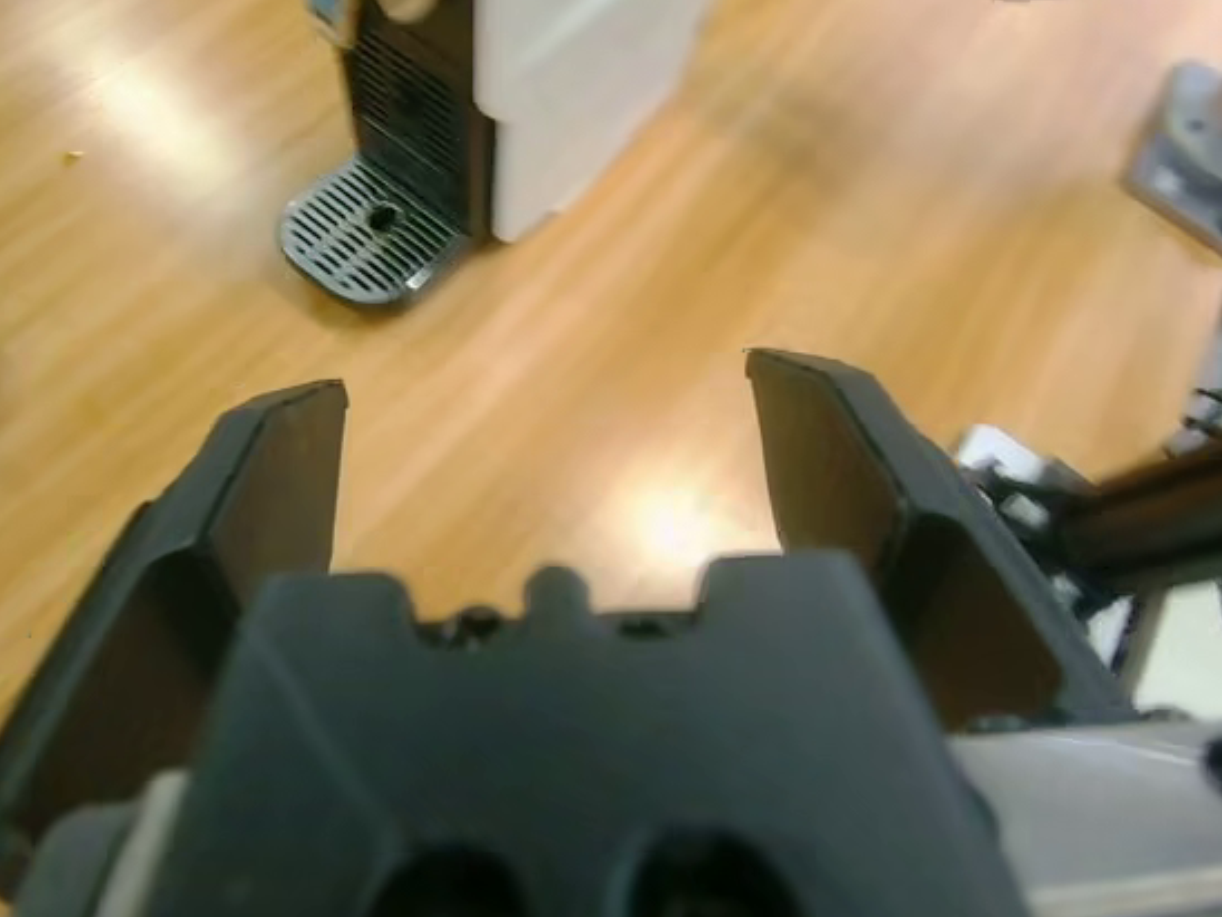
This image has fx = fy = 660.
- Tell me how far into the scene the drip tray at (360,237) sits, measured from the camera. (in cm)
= 35.0
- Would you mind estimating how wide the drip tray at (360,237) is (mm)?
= 84
